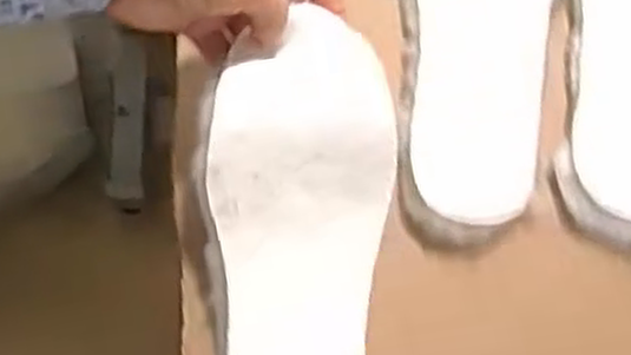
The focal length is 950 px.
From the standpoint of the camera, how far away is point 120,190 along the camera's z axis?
121.8 cm

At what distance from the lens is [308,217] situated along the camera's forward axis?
47.4cm

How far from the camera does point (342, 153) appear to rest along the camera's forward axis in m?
0.472

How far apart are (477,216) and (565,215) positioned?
54 mm

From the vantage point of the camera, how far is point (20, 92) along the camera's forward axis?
1213mm

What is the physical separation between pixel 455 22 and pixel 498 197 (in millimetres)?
105

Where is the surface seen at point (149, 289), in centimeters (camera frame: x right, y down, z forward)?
(-21.2, 14.2, 120.8)

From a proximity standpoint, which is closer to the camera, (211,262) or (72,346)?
(211,262)

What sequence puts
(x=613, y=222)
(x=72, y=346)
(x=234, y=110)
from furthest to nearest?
(x=72, y=346)
(x=613, y=222)
(x=234, y=110)

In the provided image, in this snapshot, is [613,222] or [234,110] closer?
[234,110]

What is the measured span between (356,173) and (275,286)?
6.9cm

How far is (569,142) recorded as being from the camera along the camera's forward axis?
20.31 inches

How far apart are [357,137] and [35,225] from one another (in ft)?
2.749

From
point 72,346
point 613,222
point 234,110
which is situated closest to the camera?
point 234,110

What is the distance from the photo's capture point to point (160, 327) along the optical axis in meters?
1.192

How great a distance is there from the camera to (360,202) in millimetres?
479

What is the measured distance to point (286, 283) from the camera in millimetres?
475

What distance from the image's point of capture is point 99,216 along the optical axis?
1.218 m

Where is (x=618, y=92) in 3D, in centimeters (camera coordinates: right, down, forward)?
(16.5, -4.7, 52.0)

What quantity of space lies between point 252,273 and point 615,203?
0.192 m

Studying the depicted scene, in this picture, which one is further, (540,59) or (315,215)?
(540,59)

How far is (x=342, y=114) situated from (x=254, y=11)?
0.073 m

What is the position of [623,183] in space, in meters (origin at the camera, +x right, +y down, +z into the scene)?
(0.161, 0.003, 0.504)
